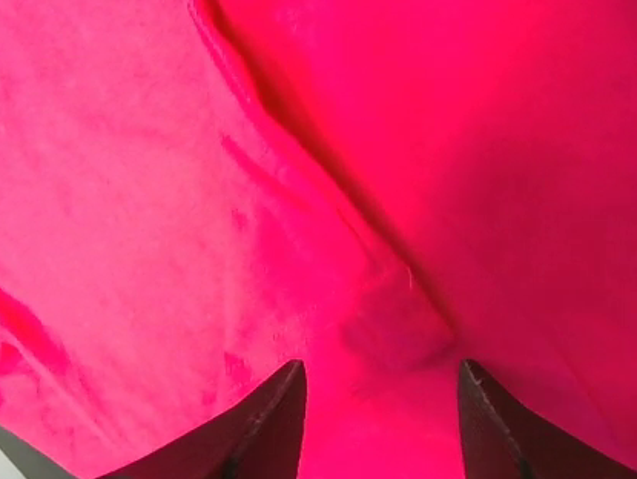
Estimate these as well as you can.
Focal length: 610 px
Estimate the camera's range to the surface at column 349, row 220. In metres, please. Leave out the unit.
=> 0.149
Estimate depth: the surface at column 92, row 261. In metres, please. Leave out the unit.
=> 0.232
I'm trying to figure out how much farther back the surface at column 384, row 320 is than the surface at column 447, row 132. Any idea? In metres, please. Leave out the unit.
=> 0.034
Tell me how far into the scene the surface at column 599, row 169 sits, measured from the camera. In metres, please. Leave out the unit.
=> 0.108
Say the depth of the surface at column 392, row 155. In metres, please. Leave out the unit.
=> 0.134
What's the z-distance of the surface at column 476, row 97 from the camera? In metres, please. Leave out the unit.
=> 0.116
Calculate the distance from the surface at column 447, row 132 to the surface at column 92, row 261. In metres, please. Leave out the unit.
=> 0.157
